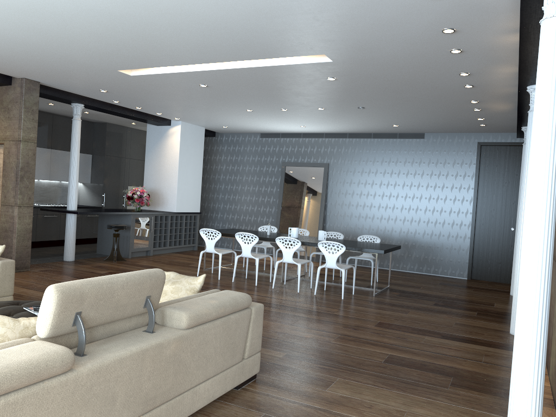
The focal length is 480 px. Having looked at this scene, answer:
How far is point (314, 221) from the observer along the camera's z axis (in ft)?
36.8

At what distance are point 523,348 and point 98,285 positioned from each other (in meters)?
2.49

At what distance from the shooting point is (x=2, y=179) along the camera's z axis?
24.9 ft

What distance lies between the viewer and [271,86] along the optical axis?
6851 mm

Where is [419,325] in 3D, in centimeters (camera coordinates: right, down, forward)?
(170, 140, 577)

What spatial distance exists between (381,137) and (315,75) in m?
4.90

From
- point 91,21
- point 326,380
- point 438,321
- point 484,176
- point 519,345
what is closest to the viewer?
point 519,345

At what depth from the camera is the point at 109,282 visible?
8.23 ft

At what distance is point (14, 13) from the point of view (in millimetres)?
4569

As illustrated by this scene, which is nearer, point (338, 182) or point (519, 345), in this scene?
point (519, 345)

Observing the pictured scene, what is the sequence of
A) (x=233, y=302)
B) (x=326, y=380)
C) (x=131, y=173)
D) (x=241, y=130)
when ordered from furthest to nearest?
(x=131, y=173), (x=241, y=130), (x=326, y=380), (x=233, y=302)

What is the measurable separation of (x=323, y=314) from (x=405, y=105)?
3.62 meters

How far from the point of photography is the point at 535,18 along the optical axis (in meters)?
3.64

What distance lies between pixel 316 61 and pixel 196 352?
3767 mm

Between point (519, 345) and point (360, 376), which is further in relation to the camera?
point (360, 376)

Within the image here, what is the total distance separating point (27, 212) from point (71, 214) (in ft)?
4.24

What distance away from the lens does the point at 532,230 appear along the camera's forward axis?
2.92 metres

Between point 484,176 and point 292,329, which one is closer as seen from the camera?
point 292,329

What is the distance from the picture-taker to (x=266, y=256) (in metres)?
7.92

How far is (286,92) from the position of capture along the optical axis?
7211 mm

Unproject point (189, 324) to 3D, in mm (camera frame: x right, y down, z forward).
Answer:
(-531, 693, 2880)

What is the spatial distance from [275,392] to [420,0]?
3143 millimetres

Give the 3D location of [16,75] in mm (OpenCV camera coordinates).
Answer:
(-3942, -2002, 7260)
